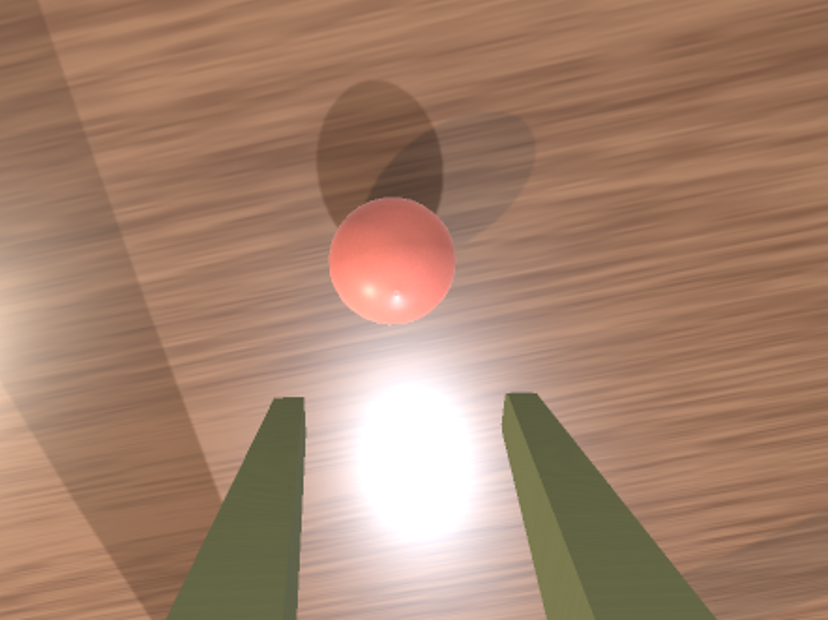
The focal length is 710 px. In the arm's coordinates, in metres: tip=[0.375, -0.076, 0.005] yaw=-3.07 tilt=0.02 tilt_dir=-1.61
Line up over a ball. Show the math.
Ball: pixel (392, 261)
Where the gripper would land: (380, 219)
Offset right in the image ≈ 0.003 m
Offset up in the image ≈ -0.009 m
Image right, in the arm's axes = (cos(yaw), sin(yaw)) = (cos(-3.07), sin(-3.07)) = (-0.997, -0.072)
Image up, in the arm's axes = (-sin(yaw), cos(yaw)) = (0.072, -0.997)
Move = offset right × image right + offset up × image up = 0.003 × (-0.997, -0.072) + (-0.009) × (0.072, -0.997) = (-0.004, 0.009) m
Goal = tip + move = (0.375, -0.076) + (-0.004, 0.009) = (0.371, -0.067) m
Distance to move = √((-0.004)² + 0.009²) = 0.010 m
Lined up already (within 0.02 m)? 0.010 < 0.02, so yes
